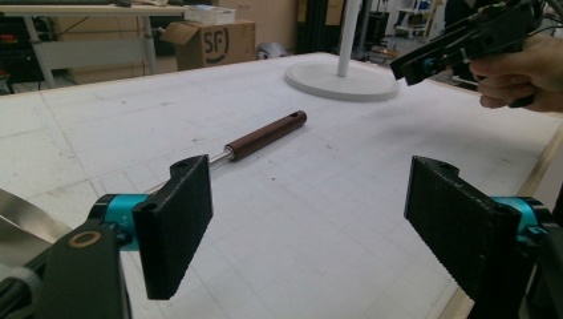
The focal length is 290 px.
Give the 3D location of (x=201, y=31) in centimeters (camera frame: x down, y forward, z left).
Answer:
(-74.5, 166.8, 46.8)

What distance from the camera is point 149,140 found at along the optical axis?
30.8cm

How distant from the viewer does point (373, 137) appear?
13.69 inches

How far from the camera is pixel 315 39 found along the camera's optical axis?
1491 mm

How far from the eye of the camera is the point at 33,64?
181.9 cm

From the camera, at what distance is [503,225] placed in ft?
0.217

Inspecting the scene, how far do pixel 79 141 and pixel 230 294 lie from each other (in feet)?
0.794

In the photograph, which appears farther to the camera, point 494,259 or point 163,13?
point 163,13

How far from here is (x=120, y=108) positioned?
372 mm

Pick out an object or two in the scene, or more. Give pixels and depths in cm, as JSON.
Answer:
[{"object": "brown cardboard box", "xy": [219, 40], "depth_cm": 180.9}]

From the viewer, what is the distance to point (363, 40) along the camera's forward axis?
3.445 metres

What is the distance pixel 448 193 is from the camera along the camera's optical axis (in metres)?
0.084

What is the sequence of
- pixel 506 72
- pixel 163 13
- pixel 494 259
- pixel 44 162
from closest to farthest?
pixel 494 259, pixel 44 162, pixel 506 72, pixel 163 13

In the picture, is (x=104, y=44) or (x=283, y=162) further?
(x=104, y=44)

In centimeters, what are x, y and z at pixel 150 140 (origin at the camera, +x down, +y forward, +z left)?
(-2.1, 30.9, 14.1)

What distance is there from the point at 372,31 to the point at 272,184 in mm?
3882

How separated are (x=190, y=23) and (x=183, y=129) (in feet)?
5.506

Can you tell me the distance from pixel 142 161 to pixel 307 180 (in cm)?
15.7
